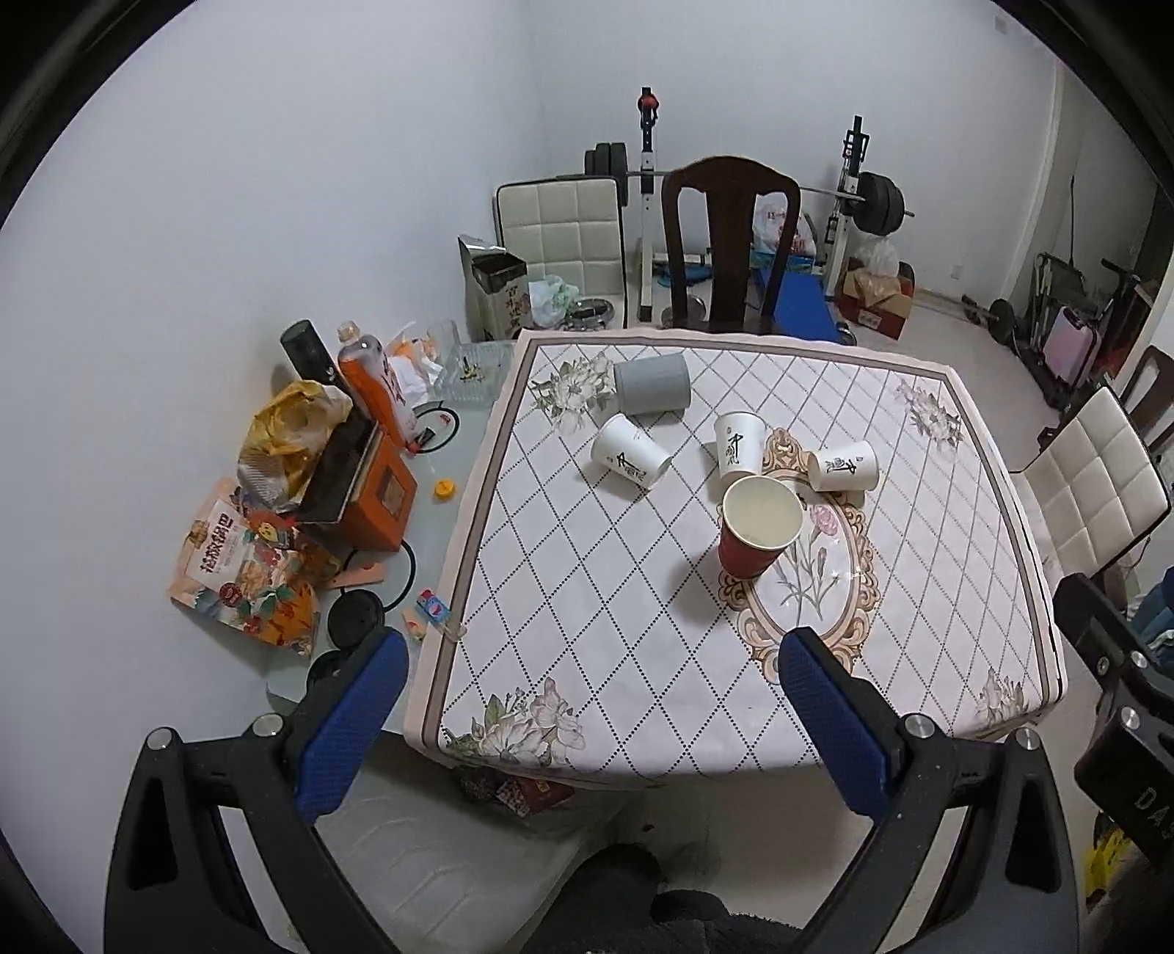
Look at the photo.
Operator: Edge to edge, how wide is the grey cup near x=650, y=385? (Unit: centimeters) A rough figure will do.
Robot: Around 11 cm.
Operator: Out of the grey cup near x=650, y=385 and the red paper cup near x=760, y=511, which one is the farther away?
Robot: The grey cup.
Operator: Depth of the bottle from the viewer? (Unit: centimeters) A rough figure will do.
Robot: Around 56 cm.
